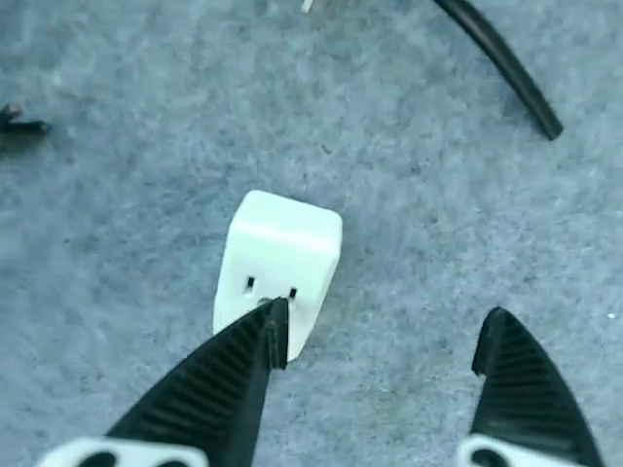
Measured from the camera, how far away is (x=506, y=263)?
0.140 m

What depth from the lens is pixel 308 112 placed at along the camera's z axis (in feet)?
0.396

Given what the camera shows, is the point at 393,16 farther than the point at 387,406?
No

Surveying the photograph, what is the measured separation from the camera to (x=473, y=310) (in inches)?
5.78

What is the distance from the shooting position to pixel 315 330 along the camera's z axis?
0.493 feet

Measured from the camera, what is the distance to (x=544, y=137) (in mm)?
124

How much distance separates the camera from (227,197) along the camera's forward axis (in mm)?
131

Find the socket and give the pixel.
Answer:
[279, 255]

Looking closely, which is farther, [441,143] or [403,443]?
[403,443]

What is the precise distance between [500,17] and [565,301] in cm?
9.1

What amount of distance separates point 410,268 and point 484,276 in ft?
0.079

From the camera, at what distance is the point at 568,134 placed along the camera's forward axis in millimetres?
123

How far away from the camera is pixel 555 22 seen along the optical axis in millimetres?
112

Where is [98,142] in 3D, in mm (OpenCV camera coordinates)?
(-63, -26, 126)

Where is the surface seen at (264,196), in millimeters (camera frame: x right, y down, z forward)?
(-17, -11, 130)

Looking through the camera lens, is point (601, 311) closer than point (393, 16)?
No

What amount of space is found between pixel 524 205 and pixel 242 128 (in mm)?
86

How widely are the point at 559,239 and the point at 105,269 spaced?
0.144 meters
